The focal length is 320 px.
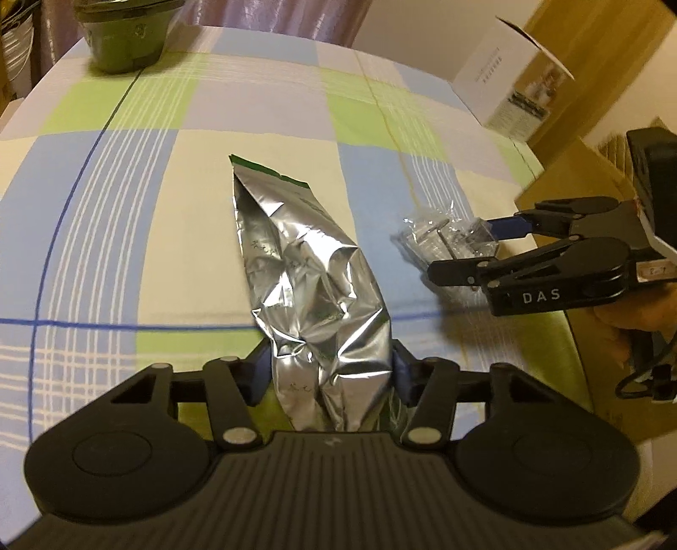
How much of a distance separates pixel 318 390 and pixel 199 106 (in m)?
0.269

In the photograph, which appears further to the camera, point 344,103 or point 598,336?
point 344,103

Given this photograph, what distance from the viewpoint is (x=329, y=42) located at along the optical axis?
3.727 ft

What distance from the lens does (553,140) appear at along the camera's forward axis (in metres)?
0.731

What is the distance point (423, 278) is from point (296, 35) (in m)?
1.333

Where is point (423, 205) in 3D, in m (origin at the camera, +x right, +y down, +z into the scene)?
(0.084, -0.059, 0.281)

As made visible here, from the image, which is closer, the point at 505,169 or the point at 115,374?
the point at 115,374

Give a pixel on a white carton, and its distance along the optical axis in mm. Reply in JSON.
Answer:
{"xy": [512, 85], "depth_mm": 379}

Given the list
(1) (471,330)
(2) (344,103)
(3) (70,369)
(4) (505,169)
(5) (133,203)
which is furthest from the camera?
(4) (505,169)

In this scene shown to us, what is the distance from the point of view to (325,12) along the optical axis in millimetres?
992

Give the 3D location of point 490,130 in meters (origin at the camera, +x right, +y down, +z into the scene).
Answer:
(0.275, -0.242, 0.463)

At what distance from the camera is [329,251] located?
14.4cm

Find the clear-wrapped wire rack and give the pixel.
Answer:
(444, 238)

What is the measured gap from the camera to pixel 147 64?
0.257 metres

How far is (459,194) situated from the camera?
31.5 centimetres

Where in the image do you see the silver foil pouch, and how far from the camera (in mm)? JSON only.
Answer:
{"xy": [308, 275], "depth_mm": 142}

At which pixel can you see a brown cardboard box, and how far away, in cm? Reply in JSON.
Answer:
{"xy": [588, 178], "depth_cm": 24.9}

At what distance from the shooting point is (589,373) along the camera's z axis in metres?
0.248

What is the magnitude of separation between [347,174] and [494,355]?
7.73 inches

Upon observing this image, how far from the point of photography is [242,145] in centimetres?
24.3

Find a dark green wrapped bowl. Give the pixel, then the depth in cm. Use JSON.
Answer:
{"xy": [125, 36], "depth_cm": 19.7}

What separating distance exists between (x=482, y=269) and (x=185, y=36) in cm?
46.6
